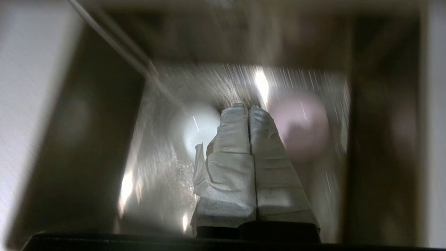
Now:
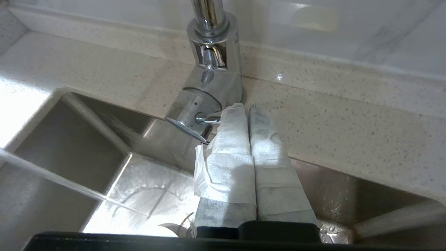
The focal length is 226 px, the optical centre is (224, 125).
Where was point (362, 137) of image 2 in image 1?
out of view
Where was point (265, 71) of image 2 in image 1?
out of view
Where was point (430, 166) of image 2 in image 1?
out of view
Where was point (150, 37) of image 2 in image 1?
out of view
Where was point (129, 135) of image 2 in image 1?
[149, 41]
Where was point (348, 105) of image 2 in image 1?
out of view
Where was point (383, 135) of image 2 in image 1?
out of view
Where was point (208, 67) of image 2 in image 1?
out of view
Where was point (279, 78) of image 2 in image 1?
out of view
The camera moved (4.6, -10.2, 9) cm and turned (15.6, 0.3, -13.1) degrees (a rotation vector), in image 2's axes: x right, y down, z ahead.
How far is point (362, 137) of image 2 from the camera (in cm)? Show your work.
Same point in image 1: out of view, so can't triangulate
Depth ≈ 24.3 cm
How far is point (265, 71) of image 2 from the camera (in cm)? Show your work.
Same point in image 1: out of view, so can't triangulate
Depth ≈ 28.5 cm
